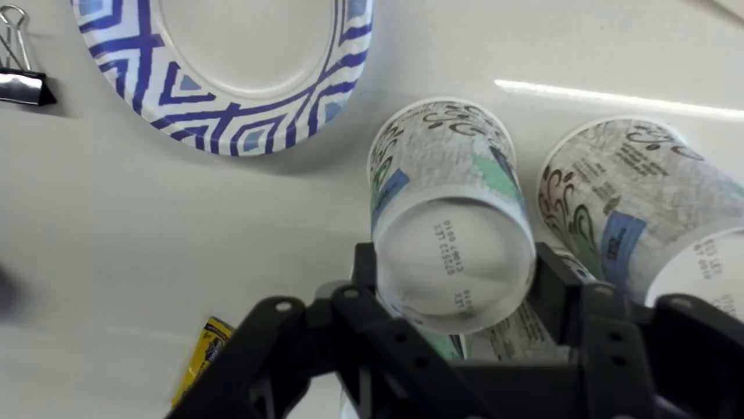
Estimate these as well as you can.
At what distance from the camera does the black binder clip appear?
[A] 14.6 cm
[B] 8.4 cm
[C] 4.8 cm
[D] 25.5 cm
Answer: [D]
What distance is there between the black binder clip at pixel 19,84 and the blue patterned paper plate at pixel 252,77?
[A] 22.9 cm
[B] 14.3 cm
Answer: [B]
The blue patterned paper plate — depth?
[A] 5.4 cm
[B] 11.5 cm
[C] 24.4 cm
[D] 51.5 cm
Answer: [C]
